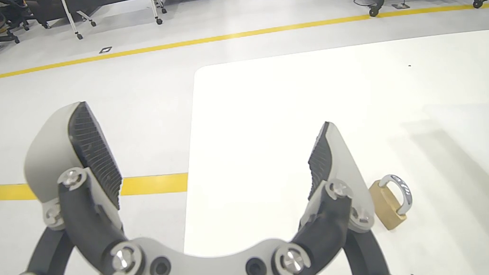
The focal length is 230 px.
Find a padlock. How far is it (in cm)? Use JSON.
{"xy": [389, 205], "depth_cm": 22.5}
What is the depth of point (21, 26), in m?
3.58
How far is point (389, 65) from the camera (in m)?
0.41
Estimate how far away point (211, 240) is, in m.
0.26
